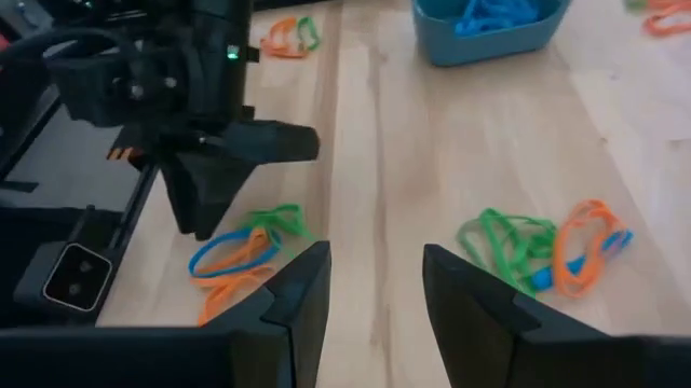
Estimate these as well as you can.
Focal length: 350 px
<question>Please tell me whether the surface at (663, 206) or the surface at (527, 296) is farther from the camera.
A. the surface at (663, 206)
B. the surface at (527, 296)</question>
<answer>A</answer>
<question>Between the surface at (141, 230) and the surface at (343, 303), which is at greater depth?
A. the surface at (141, 230)
B. the surface at (343, 303)</question>
<answer>A</answer>
<question>How far back from the lens is the surface at (556, 245)?
A. 13.6 cm
B. 23.7 cm
C. 7.9 cm
D. 4.5 cm</question>
<answer>B</answer>
<question>Let me know the depth of the surface at (309, 241).
A. 60.5 cm
B. 28.3 cm</question>
<answer>B</answer>
